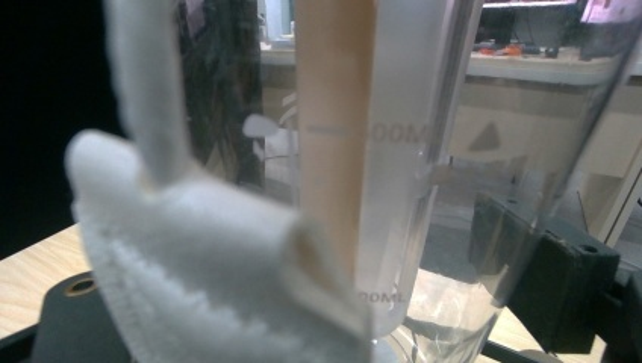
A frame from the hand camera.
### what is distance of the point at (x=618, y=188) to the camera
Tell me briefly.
Looks like 46.6 inches.

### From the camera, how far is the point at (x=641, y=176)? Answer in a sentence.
I'd estimate 43.8 inches.

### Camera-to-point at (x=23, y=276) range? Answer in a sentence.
Its depth is about 14.4 inches.

